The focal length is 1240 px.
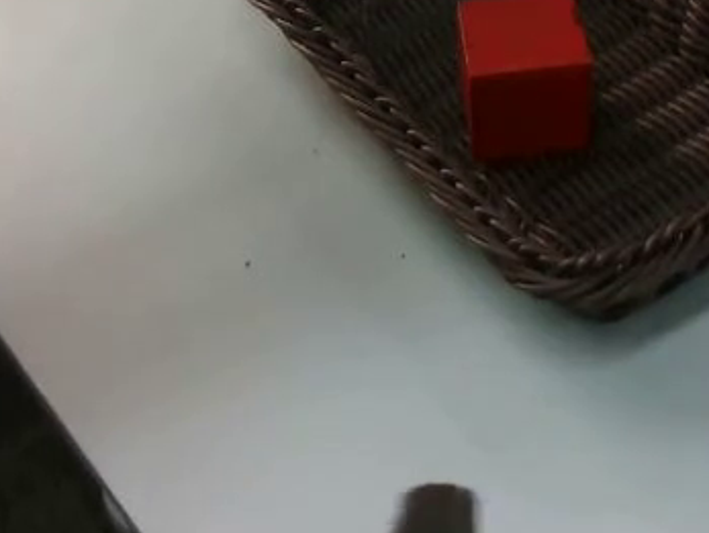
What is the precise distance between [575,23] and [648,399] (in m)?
0.158

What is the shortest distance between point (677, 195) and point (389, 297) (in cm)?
12.6

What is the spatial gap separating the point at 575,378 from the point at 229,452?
5.15 inches

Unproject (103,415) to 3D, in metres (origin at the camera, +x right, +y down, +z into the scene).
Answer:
(-0.094, 0.056, 0.480)

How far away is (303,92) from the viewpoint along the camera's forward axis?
58.6cm

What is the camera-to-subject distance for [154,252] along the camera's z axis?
530 mm

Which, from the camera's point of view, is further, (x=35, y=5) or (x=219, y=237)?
(x=35, y=5)

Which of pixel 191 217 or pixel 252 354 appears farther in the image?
pixel 191 217

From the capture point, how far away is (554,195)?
1.681 feet

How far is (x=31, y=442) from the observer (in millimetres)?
1361

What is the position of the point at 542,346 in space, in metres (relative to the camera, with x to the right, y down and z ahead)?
(0.072, 0.031, 0.477)

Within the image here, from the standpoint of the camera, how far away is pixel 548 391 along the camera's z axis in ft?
1.518

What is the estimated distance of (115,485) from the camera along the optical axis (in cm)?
45.9

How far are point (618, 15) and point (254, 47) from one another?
177 millimetres

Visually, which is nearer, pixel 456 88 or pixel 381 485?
pixel 381 485

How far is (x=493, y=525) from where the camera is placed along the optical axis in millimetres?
430

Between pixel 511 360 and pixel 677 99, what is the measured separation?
153 mm

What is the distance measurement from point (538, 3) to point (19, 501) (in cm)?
96.7

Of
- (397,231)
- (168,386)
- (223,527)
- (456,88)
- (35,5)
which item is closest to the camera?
(223,527)

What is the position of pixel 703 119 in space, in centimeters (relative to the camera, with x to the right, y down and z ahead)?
(15.1, -6.4, 53.1)

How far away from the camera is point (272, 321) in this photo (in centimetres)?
49.9

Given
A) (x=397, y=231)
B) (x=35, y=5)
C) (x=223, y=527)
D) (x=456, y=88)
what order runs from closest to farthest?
(x=223, y=527)
(x=397, y=231)
(x=456, y=88)
(x=35, y=5)

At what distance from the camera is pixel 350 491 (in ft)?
1.461
